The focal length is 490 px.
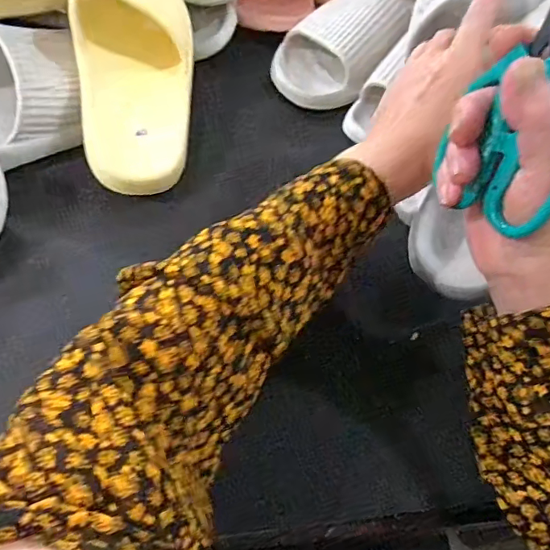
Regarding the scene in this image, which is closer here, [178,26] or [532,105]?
[532,105]

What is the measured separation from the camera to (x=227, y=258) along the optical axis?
0.815ft

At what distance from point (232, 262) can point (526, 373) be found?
0.172 m

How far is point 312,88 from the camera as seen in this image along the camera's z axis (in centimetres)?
50.0

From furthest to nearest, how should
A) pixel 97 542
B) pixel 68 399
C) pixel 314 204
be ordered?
pixel 314 204 > pixel 68 399 > pixel 97 542

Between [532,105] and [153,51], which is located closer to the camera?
[532,105]

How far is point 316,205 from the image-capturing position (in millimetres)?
276

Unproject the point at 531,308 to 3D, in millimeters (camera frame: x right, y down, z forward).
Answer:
(135, 18, 254)

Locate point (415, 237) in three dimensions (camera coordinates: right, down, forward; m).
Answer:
(0.103, -0.027, 0.356)

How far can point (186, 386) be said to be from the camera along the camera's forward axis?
0.740 ft

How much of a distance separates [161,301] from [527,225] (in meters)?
0.178

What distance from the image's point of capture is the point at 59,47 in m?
0.449

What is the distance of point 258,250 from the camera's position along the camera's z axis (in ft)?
0.832

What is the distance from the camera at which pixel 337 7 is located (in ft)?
1.704

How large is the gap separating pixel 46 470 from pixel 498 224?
228 millimetres

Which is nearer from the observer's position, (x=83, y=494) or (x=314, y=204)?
(x=83, y=494)

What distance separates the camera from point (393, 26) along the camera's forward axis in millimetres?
470

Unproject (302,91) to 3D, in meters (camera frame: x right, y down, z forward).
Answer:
(0.028, -0.182, 0.497)

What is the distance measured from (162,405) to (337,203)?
5.69 inches

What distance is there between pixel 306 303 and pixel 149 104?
26.1cm

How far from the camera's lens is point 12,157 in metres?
0.425

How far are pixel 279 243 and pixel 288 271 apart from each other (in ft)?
0.052

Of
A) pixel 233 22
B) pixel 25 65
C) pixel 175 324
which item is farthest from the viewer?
pixel 233 22
